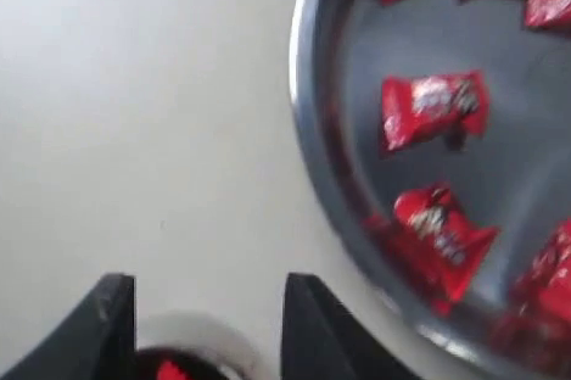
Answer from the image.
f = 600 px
Is 0.3 metres more than the distance from the fingertips to the red candy seen at (429, 107)?
yep
